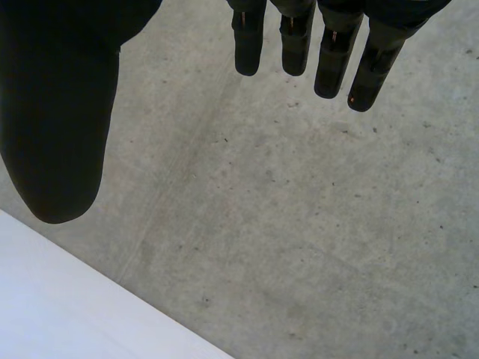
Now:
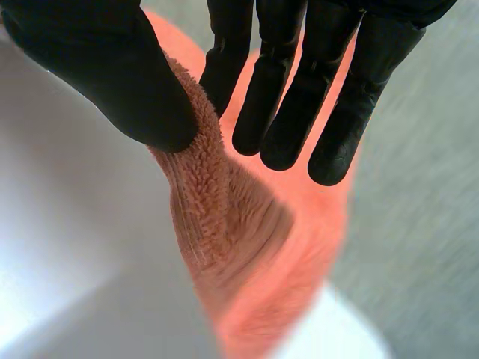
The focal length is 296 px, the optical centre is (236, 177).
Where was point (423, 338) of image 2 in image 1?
out of view
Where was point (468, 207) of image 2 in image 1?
[406, 282]
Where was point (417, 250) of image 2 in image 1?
[378, 334]
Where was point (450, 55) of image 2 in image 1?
[349, 158]
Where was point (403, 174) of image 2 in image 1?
[344, 265]
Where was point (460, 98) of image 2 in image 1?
[368, 190]
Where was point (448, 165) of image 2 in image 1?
[378, 249]
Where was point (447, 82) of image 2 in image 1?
[354, 180]
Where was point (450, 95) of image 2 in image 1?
[360, 189]
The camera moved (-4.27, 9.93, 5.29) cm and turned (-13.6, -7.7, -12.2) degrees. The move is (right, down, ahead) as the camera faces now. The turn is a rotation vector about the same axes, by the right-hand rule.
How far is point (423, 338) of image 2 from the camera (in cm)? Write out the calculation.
In image 1: out of view, so can't triangulate
Depth by eye ≈ 60.3 cm
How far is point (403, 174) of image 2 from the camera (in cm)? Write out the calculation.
In image 1: (344, 265)
Lens distortion: small
Without the rotation = (344, 265) rotated by (13.6, 7.7, 12.2) degrees = (370, 220)
Parallax in y = 220 - 174 = 46 px
Pixels from centre = 220 - 177 = 43 px
Depth = (focal length · move down - pixels from centre · move ahead) / parallax = (296 · 9.93 - 43 · 5.29) / 46 = (2939.28 - 227.47) / 46 = 2711.81 / 46 = 59.0 cm
